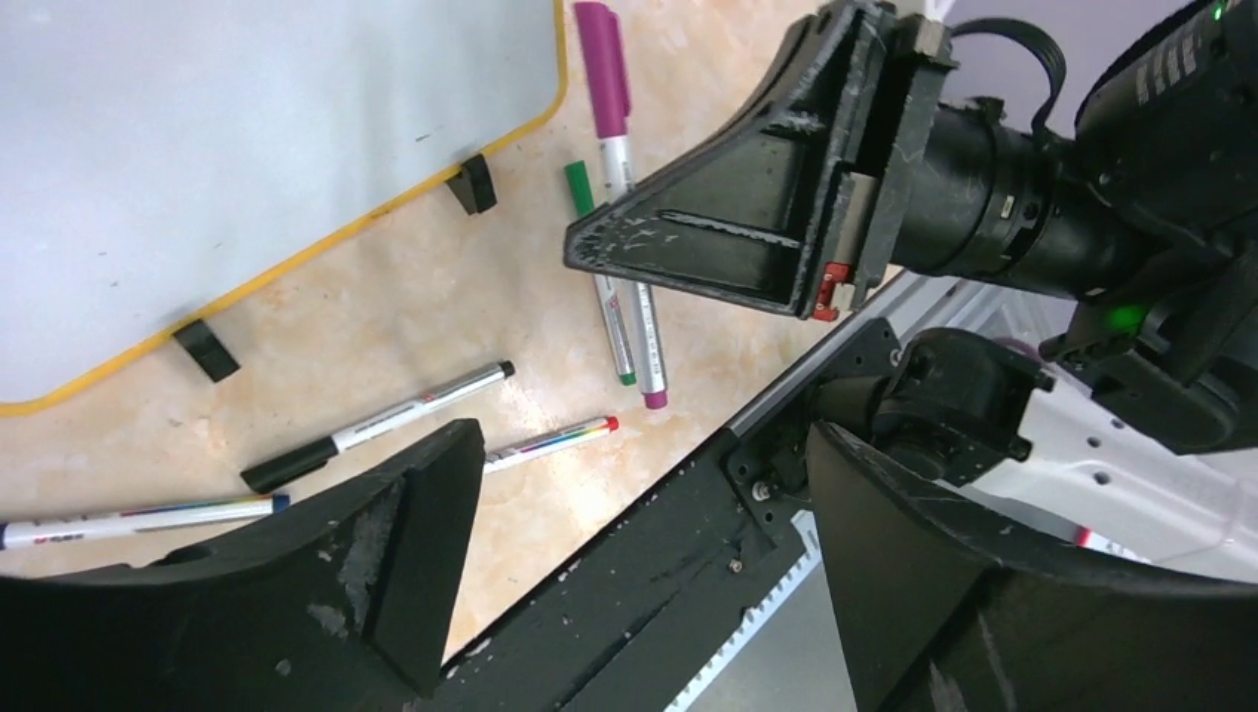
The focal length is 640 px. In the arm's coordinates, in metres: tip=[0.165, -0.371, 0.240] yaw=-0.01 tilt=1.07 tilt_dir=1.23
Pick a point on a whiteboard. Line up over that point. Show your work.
Whiteboard: at (220, 125)
Spot straight below the gripper: (426, 431)
Gap right in the image ~ -0.098 m
Gap up in the image ~ 0.116 m
Image right, in the arm's axes = (cos(yaw), sin(yaw)) = (cos(-0.01), sin(-0.01)) = (1.000, -0.010)
Image up, in the arm's axes = (-sin(yaw), cos(yaw)) = (0.010, 1.000)
Move = gap right * image right + gap up * image up = -0.098 * (1.000, -0.010) + 0.116 * (0.010, 1.000) = (-0.097, 0.117) m
Goal = tip + move = (0.165, -0.371) + (-0.097, 0.117) = (0.068, -0.254) m
Distance to move = sqrt((-0.097)**2 + 0.117**2) = 0.152 m
Already lined up (within 0.02 m)? 0.152 >= 0.02, so no
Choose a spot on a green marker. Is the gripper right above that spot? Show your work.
Green marker: at (579, 178)
Spot straight below the gripper: (426, 431)
Gap right in the image ~ 0.081 m
Gap up in the image ~ 0.153 m
Image right, in the arm's axes = (cos(yaw), sin(yaw)) = (cos(-0.01), sin(-0.01)) = (1.000, -0.010)
Image up, in the arm's axes = (-sin(yaw), cos(yaw)) = (0.010, 1.000)
Move = gap right * image right + gap up * image up = 0.081 * (1.000, -0.010) + 0.153 * (0.010, 1.000) = (0.083, 0.152) m
Goal = tip + move = (0.165, -0.371) + (0.083, 0.152) = (0.248, -0.219) m
Distance to move = sqrt(0.083**2 + 0.152**2) = 0.173 m
Lined up (within 0.02 m)? 0.173 >= 0.02, so no
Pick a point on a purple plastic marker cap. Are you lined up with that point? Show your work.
Purple plastic marker cap: at (600, 77)
Spot straight below the gripper: (426, 431)
Gap right in the image ~ 0.012 m
Gap up in the image ~ 0.116 m
Image right, in the arm's axes = (cos(yaw), sin(yaw)) = (cos(-0.01), sin(-0.01)) = (1.000, -0.010)
Image up, in the arm's axes = (-sin(yaw), cos(yaw)) = (0.010, 1.000)
Move = gap right * image right + gap up * image up = 0.012 * (1.000, -0.010) + 0.116 * (0.010, 1.000) = (0.013, 0.116) m
Goal = tip + move = (0.165, -0.371) + (0.013, 0.116) = (0.178, -0.255) m
Distance to move = sqrt(0.013**2 + 0.116**2) = 0.117 m
Lined up (within 0.02 m)? 0.117 >= 0.02, so no
